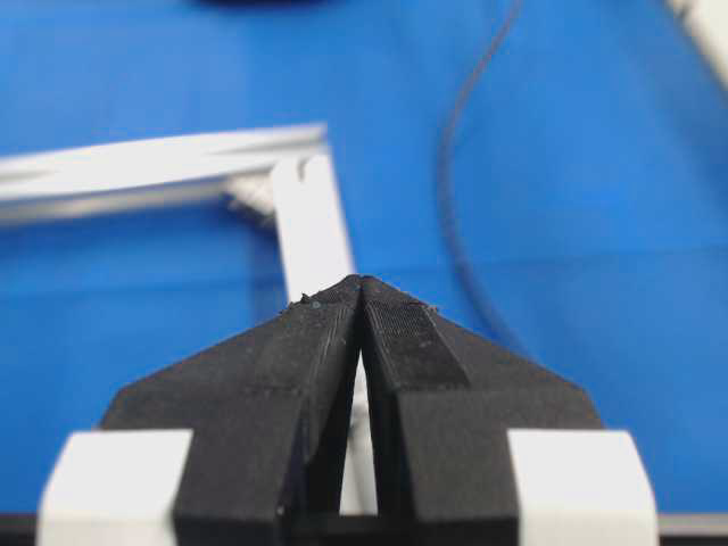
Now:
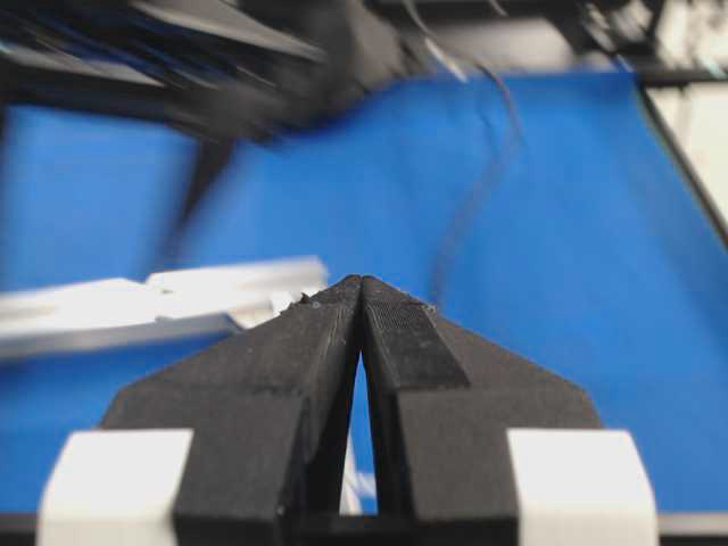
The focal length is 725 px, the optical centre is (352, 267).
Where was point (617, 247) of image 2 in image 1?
[624, 119]
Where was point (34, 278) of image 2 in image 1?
[21, 147]
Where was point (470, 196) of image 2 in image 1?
[473, 68]
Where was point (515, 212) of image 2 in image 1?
[520, 84]
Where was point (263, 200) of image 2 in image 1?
[257, 71]
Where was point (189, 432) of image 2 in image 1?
on the gripper
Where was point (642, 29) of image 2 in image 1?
out of view
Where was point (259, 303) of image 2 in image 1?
[259, 167]
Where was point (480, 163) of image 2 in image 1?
[484, 36]
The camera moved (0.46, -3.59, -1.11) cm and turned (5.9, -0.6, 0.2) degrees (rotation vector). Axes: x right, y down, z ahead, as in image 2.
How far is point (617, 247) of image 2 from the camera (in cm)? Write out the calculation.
Same point in image 1: (624, 119)
Lens distortion: small
Corrected for the turn = (624, 119) rotated by (-5.9, 0.6, -0.2) degrees = (628, 194)
Shift in y = 194 - 247 = -53 px
Pixels from centre = 194 - 267 = -73 px
Depth = (focal length * move down - pixels from centre * move ahead) / shift = (725 * (-3.59) - (-73) * (-1.11)) / (-53) = (-2602.75 - 81.03) / (-53) = -2683.78 / (-53) = 50.6 cm
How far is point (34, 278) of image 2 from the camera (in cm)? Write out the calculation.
Same point in image 1: (21, 147)
Lens distortion: small
Corrected for the turn = (21, 147) rotated by (-5.9, 0.6, -0.2) degrees = (34, 224)
Shift in y = 224 - 278 = -54 px
Pixels from centre = 224 - 267 = -43 px
Depth = (focal length * move down - pixels from centre * move ahead) / shift = (725 * (-3.59) - (-43) * (-1.11)) / (-54) = (-2602.75 - 47.73) / (-54) = -2650.48 / (-54) = 49.1 cm
